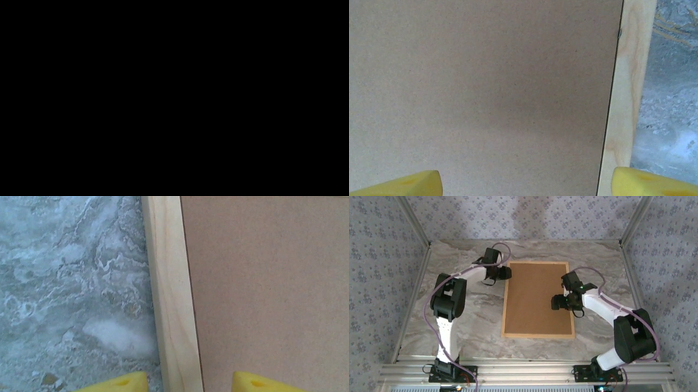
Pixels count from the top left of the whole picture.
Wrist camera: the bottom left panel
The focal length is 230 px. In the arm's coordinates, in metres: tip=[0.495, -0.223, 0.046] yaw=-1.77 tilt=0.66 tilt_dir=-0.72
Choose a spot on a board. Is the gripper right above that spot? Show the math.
Board: at (278, 291)
Going straight down, the gripper lands at: (179, 377)
Gap right in the picture ~ 0.062 m
Gap up in the picture ~ 0.042 m
Picture right, in the arm's axes = (cos(yaw), sin(yaw)) = (cos(-1.77), sin(-1.77)) = (-0.198, -0.980)
Picture up, in the arm's axes = (-sin(yaw), cos(yaw)) = (0.980, -0.198)
Move = gap right * picture right + gap up * picture up = 0.062 * (-0.198, -0.980) + 0.042 * (0.980, -0.198) = (0.029, -0.069) m
New position = tip + move = (0.495, -0.223) + (0.029, -0.069) = (0.524, -0.292) m
Distance to move = sqrt(0.029**2 + (-0.069)**2) = 0.075 m
Lined up (within 0.02 m)? 0.075 >= 0.02, so no
